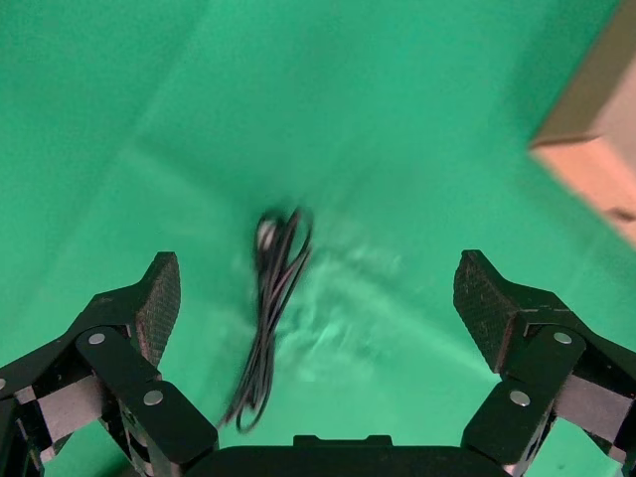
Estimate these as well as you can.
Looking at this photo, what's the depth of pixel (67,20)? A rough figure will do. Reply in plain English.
24 cm, roughly.
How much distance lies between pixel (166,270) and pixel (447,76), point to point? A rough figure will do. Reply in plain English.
Best guess: 27 cm.
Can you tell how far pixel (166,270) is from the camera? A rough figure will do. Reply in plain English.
Estimated at 13 cm.
